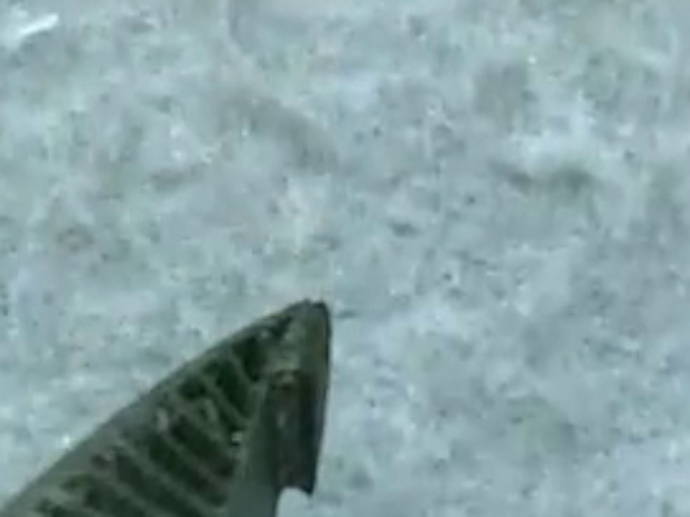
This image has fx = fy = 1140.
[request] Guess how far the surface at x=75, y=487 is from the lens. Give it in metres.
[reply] 0.10 m
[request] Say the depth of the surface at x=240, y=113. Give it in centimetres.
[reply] 14 cm
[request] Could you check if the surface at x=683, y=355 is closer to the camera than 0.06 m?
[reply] no
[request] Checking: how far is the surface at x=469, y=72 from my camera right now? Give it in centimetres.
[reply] 14 cm
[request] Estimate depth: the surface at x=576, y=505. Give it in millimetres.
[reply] 138 mm
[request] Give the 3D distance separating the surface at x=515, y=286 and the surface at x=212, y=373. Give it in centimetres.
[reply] 4 cm
